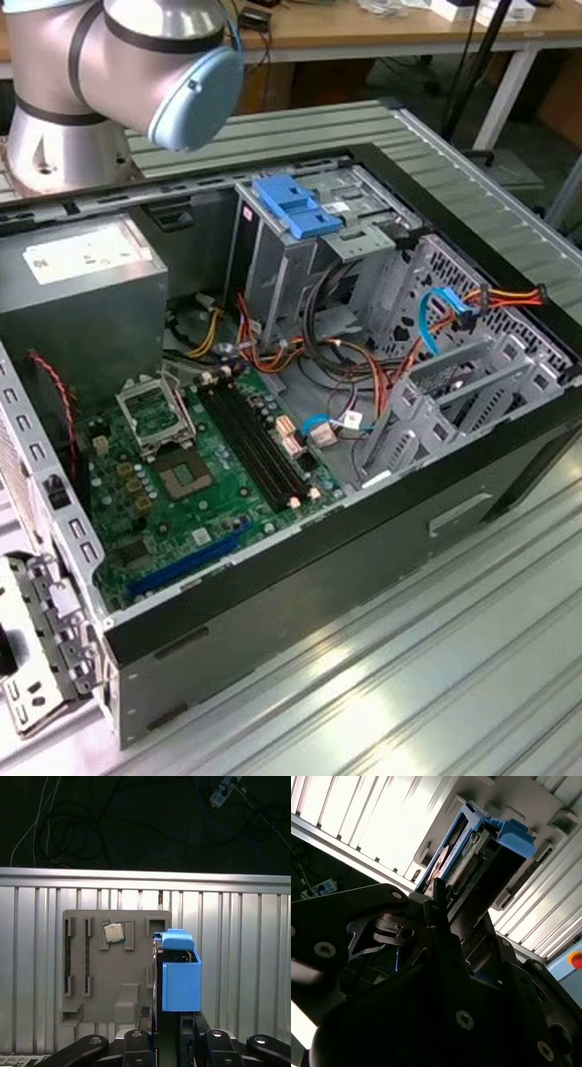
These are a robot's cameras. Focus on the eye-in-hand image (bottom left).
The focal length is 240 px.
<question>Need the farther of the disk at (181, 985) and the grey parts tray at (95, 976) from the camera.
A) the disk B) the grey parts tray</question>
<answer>B)</answer>
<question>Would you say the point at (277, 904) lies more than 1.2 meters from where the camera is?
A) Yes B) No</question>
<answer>B)</answer>
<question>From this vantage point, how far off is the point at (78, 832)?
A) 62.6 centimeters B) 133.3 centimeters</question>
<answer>B)</answer>
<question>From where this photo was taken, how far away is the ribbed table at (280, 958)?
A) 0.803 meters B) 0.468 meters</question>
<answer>B)</answer>
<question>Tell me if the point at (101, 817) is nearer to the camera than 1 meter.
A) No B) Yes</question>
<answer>A)</answer>
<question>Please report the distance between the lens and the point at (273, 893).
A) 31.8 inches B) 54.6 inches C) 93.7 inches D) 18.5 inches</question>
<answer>D)</answer>
